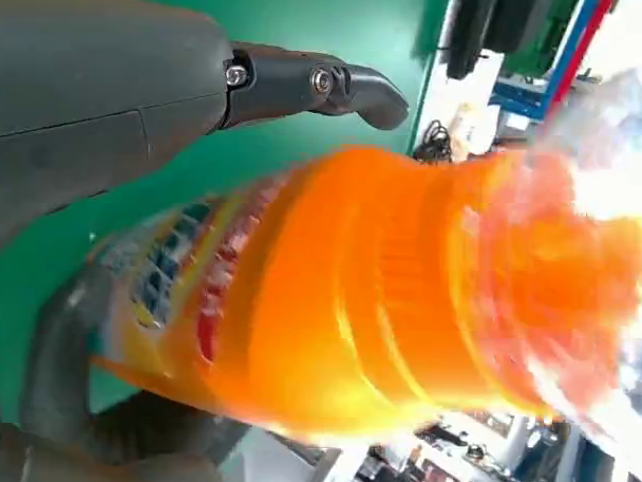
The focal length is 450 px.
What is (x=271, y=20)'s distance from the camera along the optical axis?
39.7 centimetres

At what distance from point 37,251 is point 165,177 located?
0.113 meters

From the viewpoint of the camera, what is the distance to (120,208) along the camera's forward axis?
1.109ft

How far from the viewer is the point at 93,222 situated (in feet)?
1.051

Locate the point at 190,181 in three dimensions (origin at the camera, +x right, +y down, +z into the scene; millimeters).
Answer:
(-115, -52, 391)

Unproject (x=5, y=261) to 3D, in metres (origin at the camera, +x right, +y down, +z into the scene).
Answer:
(-0.202, 0.013, 0.275)

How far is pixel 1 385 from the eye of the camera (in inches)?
12.15

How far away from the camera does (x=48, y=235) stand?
0.961 feet

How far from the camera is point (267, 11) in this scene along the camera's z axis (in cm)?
38.8

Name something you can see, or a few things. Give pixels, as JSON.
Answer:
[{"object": "bottle", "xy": [384, 290]}]

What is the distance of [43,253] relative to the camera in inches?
11.65

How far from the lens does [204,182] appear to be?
0.405 m
